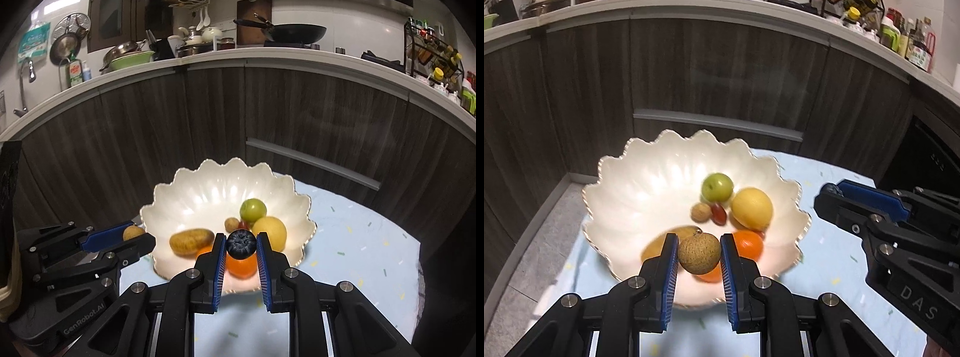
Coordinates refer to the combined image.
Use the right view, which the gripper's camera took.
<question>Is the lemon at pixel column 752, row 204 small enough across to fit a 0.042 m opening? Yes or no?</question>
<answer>no</answer>
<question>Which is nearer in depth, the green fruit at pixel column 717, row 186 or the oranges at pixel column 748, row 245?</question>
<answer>oranges</answer>
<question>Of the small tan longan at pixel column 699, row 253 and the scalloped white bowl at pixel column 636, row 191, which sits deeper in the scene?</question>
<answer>scalloped white bowl</answer>
